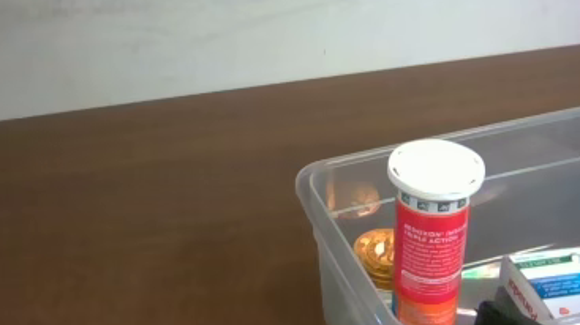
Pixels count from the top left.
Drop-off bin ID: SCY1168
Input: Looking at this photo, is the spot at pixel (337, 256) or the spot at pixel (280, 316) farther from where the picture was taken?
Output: spot at pixel (280, 316)
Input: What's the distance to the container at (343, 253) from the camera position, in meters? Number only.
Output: 0.231
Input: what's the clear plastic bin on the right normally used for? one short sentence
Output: It's used for storing and carrying small items.
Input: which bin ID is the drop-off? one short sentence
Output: The drop-off bin ID is SCY1168.
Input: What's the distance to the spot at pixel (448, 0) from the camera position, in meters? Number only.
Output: 0.631
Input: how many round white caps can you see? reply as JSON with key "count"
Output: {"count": 1}
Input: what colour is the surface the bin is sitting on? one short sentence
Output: The surface is dark brown.
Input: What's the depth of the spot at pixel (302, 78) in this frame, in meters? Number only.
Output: 0.654
